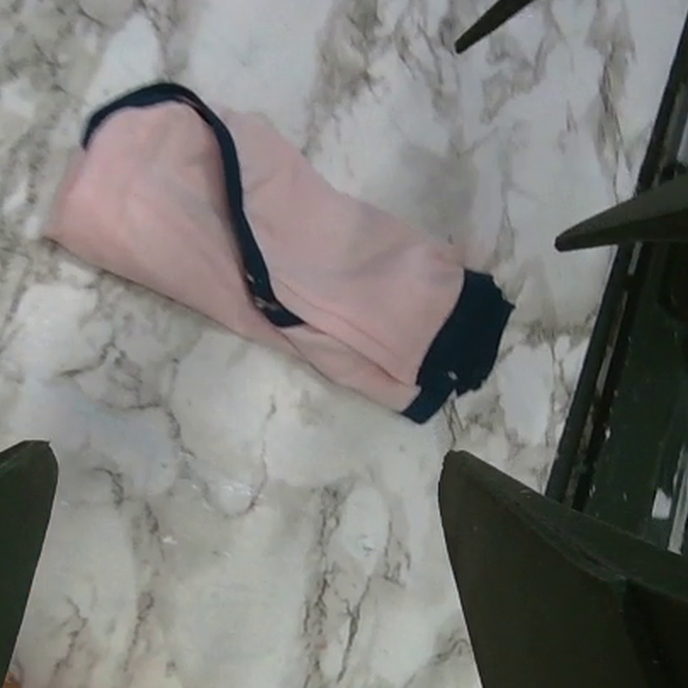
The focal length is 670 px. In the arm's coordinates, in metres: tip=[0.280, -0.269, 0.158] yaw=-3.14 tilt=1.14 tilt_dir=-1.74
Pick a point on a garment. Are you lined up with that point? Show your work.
Garment: at (189, 199)
Where the gripper would land, going straight down: (136, 504)
Error right in the picture ≈ 0.016 m
Error up in the picture ≈ 0.137 m
Picture right, in the arm's axes = (cos(yaw), sin(yaw)) = (cos(-3.14), sin(-3.14)) = (-1.000, -0.002)
Picture up, in the arm's axes = (-sin(yaw), cos(yaw)) = (0.002, -1.000)
Move = error right × picture right + error up × picture up = 0.016 × (-1.000, -0.002) + 0.137 × (0.002, -1.000) = (-0.016, -0.137) m
Goal = tip + move = (0.280, -0.269) + (-0.016, -0.137) = (0.264, -0.406) m
Distance to move = √((-0.016)² + (-0.137)²) = 0.138 m
Lined up (within 0.02 m)? 0.138 ≥ 0.02, so no
